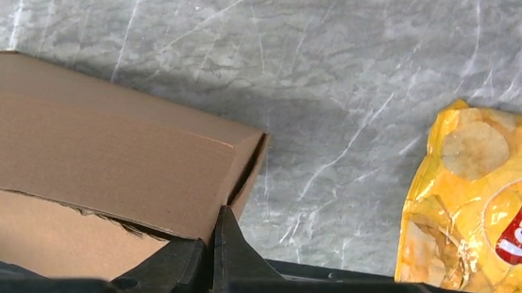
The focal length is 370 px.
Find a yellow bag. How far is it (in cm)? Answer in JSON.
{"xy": [462, 213], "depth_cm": 31.7}
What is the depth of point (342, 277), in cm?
40.7
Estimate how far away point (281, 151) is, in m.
0.360
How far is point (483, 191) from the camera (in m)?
0.305
